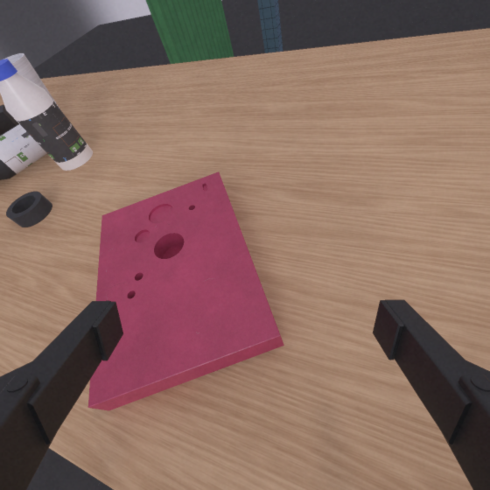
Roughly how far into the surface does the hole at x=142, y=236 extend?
0.003 meters
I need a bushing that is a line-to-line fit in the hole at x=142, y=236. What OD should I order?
0.016 meters
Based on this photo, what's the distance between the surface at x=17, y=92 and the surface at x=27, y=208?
0.145 meters
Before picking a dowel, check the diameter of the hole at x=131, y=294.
0.007 meters
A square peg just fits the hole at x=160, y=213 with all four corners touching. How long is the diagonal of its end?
0.027 meters
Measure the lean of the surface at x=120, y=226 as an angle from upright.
90°
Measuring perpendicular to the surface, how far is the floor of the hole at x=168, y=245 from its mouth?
0.018 meters
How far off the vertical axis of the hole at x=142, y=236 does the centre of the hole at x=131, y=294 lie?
0.063 meters
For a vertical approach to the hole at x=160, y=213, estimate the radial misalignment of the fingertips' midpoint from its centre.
0.181 meters
